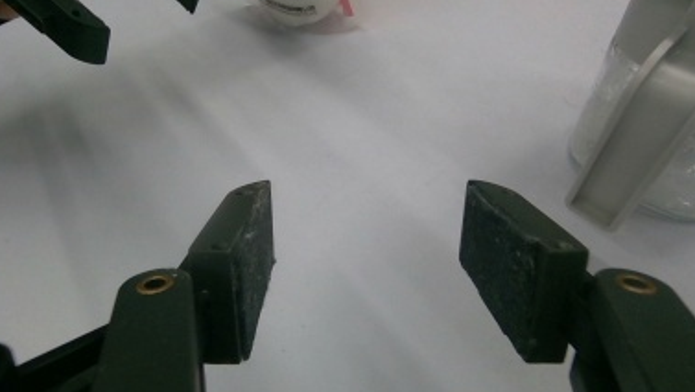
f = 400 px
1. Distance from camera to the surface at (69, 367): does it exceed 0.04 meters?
Yes
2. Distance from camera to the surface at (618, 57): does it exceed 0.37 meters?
No
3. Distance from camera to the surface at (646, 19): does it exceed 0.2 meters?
No
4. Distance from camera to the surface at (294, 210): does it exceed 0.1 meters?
Yes
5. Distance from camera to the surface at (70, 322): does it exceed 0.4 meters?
No
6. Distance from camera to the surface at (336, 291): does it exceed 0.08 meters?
Yes
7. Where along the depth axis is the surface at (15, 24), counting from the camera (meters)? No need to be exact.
0.41 meters
